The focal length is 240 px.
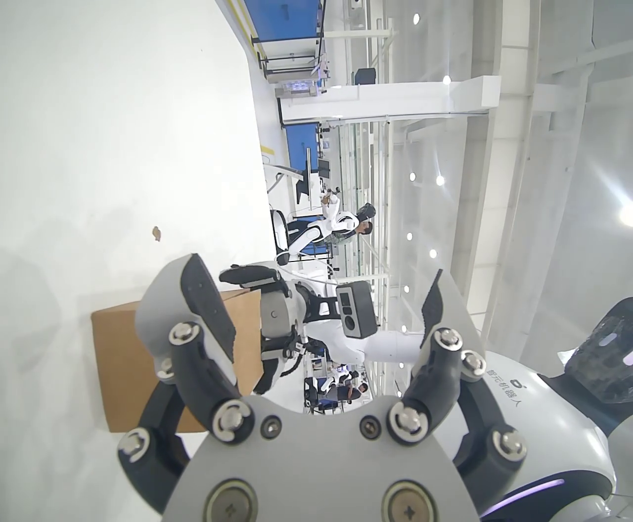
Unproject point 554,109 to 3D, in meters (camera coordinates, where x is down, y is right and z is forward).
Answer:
(-2.309, 3.518, 3.232)

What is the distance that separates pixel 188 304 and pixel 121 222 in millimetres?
146

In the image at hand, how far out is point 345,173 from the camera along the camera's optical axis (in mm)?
6685

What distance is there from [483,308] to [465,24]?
5666mm

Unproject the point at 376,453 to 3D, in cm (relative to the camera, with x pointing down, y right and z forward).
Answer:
(4.4, 1.2, 5.3)

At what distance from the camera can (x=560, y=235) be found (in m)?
3.595

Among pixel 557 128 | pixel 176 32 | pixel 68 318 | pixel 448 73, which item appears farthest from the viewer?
pixel 448 73

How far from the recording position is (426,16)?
13.726 ft

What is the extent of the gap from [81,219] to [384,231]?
280.72 inches

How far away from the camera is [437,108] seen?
4590mm

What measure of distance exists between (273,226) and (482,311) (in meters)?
5.428

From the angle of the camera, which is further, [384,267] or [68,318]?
[384,267]

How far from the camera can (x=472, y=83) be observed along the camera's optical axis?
12.465 ft

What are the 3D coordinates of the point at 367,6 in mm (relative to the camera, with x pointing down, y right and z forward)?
(-5242, 908, 4477)

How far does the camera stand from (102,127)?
15.9 centimetres

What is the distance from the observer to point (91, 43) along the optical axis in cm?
14.7

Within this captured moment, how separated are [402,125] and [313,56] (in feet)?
9.762

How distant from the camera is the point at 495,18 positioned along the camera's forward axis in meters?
3.187

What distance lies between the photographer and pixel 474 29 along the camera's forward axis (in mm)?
3649

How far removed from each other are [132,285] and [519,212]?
5.712m

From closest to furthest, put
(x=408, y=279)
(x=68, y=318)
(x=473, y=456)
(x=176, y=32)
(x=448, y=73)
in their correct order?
(x=473, y=456) < (x=68, y=318) < (x=176, y=32) < (x=448, y=73) < (x=408, y=279)

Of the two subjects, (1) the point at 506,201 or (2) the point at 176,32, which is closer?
(2) the point at 176,32
